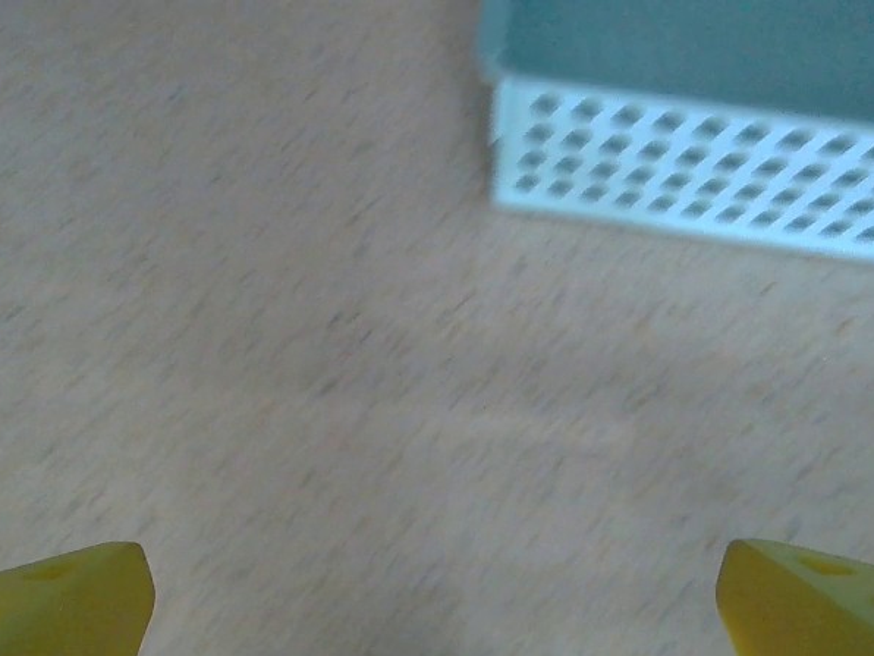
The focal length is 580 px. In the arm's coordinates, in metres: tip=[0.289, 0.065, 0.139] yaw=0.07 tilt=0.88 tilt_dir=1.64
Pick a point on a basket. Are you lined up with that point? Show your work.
Basket: at (742, 135)
Going straight down, the gripper lands at: (430, 594)
Error right in the image: about 0.112 m
Error up in the image: about 0.148 m
Image right, in the arm's axes = (cos(yaw), sin(yaw)) = (cos(0.07), sin(0.07)) = (0.998, 0.070)
Image up, in the arm's axes = (-sin(yaw), cos(yaw)) = (-0.070, 0.998)
Move = error right * image right + error up * image up = 0.112 * (0.998, 0.070) + 0.148 * (-0.070, 0.998) = (0.101, 0.156) m
New position = tip + move = (0.289, 0.065) + (0.101, 0.156) = (0.390, 0.221) m
Distance to move = sqrt(0.101^2 + 0.156^2) = 0.186 m
Lined up (within 0.02 m)? 0.186 >= 0.02, so no
